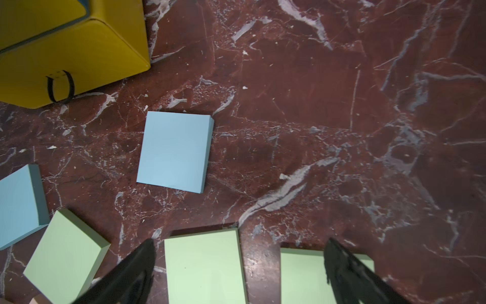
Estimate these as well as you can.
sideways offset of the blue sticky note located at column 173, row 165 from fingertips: Left 73 mm.
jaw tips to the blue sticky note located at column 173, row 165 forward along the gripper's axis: 97 mm.
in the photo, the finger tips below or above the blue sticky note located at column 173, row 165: Below.
